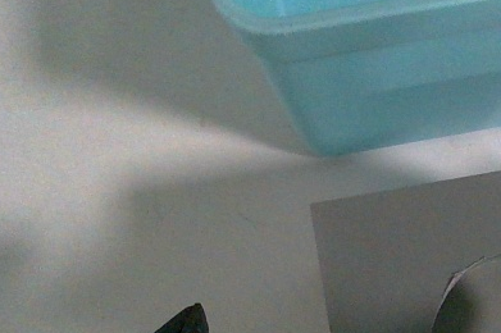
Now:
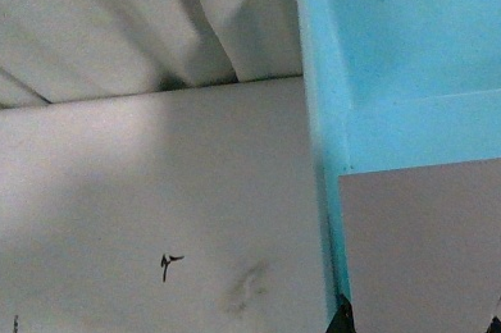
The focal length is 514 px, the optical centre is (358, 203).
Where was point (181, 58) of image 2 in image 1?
out of view
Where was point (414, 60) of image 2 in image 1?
out of view
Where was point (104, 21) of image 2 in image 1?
out of view
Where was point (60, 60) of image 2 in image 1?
out of view
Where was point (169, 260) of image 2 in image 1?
out of view
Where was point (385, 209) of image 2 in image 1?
moved
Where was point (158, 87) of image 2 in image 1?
out of view
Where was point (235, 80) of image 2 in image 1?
out of view
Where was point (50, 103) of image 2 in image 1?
out of view
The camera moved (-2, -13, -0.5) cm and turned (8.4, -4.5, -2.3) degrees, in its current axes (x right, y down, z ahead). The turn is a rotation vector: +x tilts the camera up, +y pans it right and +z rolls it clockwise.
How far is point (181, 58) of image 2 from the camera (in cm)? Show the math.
In image 1: out of view, so can't triangulate
Estimated depth ≈ 28.9 cm
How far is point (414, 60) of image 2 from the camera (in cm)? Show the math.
In image 1: out of view, so can't triangulate
Estimated depth ≈ 26.9 cm
